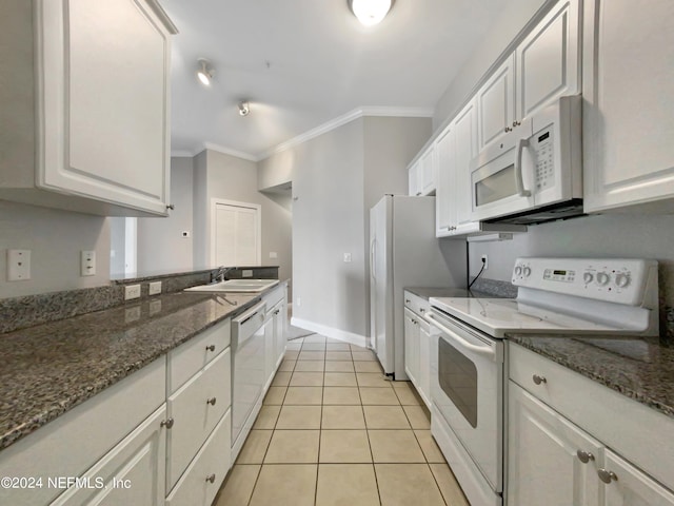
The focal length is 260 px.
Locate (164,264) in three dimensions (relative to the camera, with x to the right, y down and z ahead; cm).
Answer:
(-310, 20, 468)

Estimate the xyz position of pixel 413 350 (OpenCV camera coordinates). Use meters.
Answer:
(0.63, 0.80, 2.14)

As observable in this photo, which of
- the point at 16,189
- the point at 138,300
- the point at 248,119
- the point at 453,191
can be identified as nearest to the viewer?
the point at 16,189

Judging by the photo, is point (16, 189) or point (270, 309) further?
point (270, 309)

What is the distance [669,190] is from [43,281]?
87.1 inches

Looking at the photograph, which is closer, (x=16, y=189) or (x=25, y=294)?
(x=16, y=189)

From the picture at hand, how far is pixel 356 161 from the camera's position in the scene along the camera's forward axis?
3387 millimetres

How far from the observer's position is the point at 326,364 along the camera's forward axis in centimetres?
277

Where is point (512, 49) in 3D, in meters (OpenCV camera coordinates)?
(0.93, -1.09, 1.39)

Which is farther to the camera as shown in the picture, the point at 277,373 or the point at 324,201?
the point at 324,201

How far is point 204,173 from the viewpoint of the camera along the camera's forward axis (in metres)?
4.52

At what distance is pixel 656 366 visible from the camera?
70cm

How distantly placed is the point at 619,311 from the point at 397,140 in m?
2.85

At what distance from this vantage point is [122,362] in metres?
0.67

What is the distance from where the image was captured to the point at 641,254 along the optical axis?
105cm

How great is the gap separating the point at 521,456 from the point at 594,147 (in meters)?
1.16

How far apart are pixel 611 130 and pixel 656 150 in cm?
17

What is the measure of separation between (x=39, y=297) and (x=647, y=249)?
2.40 meters

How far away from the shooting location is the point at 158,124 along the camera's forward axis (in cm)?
126

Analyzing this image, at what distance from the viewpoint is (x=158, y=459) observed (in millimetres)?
777

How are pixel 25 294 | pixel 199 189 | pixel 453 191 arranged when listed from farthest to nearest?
pixel 199 189, pixel 453 191, pixel 25 294

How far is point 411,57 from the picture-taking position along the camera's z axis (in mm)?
2445

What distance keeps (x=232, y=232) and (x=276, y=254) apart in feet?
3.39
